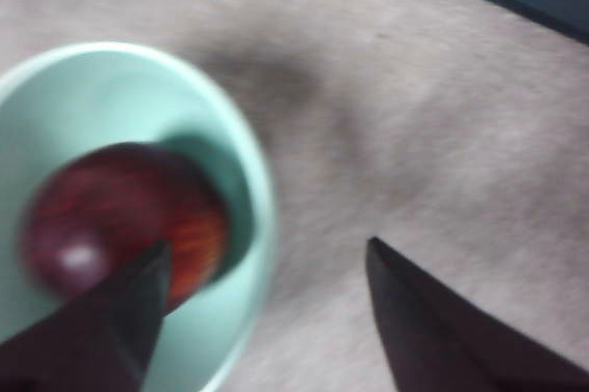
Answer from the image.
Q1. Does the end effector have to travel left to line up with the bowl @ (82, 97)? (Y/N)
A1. Y

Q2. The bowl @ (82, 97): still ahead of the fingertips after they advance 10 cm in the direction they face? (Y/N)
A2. N

